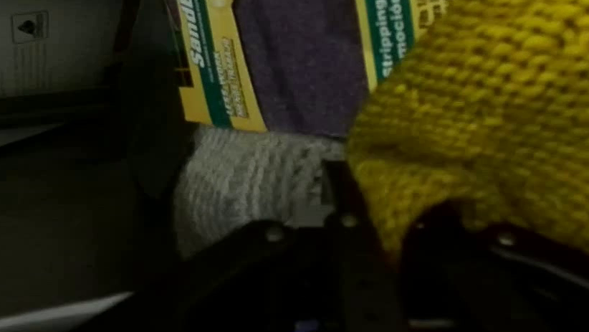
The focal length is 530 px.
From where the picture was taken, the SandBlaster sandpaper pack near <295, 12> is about 7.0 inches away.
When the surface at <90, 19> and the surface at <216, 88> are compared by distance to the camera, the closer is the surface at <216, 88>.
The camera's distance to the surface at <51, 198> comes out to 14.2 inches.
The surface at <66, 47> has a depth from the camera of 11.6 inches.
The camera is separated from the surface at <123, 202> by 15.0 inches.
